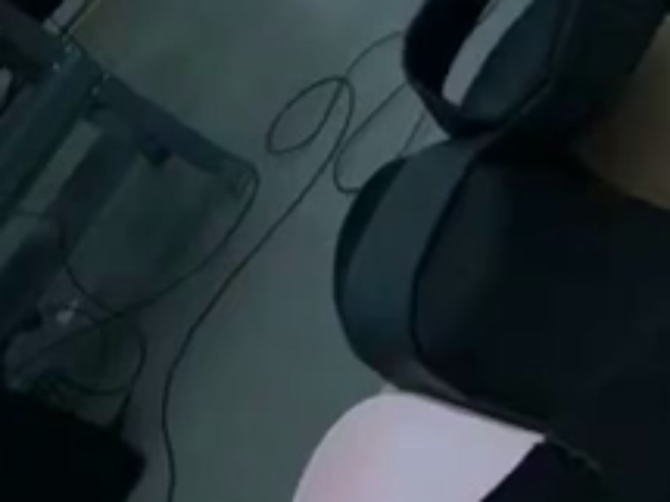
Input: What's the spatial distance between the spot at pixel [419, 322] and the spot at pixel [219, 7]? Give it in centimeters. Roughly is fine.
Output: 362
Input: Tell me how far into the scene the spot at pixel [297, 322] sits, measured from the camera. Give it in centimeters. Roughly is fine.
Output: 243
Input: Roughly how much farther back than the spot at pixel [631, 385] is the spot at pixel [419, 322]? Give it in centimeters. Roughly is fine.
Output: 27
Input: How far does the spot at pixel [82, 297] lie from the point of view of this shot? Give it in centimeters. Roughly is fine.
Output: 326
Input: Please identify which of the spot at pixel [129, 500] and the spot at pixel [219, 7] is nearest the camera.
Output: spot at pixel [129, 500]
